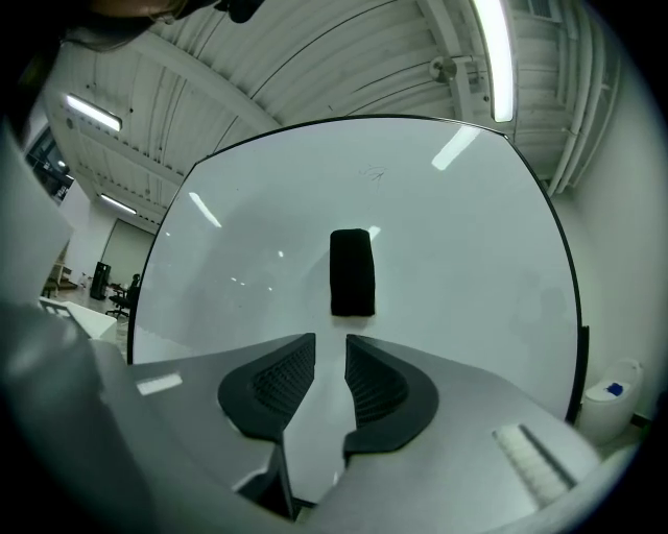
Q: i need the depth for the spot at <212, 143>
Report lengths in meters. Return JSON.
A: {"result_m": 1.374}
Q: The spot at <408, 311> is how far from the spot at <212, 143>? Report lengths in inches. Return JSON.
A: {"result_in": 99.9}
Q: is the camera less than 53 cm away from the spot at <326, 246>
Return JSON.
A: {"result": true}
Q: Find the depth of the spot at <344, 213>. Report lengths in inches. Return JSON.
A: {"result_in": 9.4}
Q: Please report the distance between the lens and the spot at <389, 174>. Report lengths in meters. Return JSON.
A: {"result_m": 0.244}
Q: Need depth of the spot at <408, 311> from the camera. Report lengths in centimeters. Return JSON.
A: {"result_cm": 18.1}
